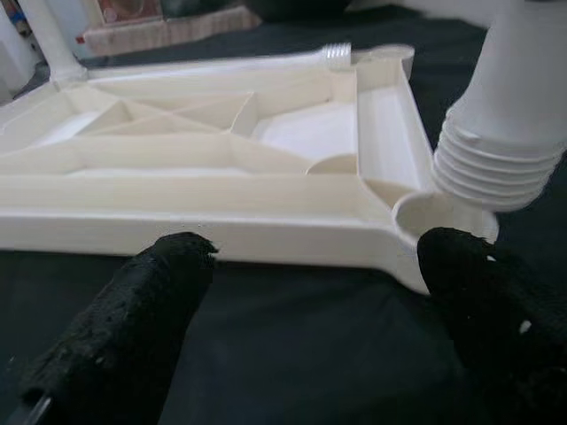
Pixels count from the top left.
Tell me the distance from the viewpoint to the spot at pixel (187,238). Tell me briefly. 9.6 centimeters or so.
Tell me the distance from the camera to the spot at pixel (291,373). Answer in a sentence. The depth is 16.6 centimeters.
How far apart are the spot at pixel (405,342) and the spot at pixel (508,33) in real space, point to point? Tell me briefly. About 13.6 centimeters, straight-line.
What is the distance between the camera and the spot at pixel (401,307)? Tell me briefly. 18.4 centimeters.
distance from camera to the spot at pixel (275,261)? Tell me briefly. Depth: 21.4 centimeters.
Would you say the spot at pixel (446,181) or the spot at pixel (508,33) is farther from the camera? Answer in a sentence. The spot at pixel (446,181) is further away.
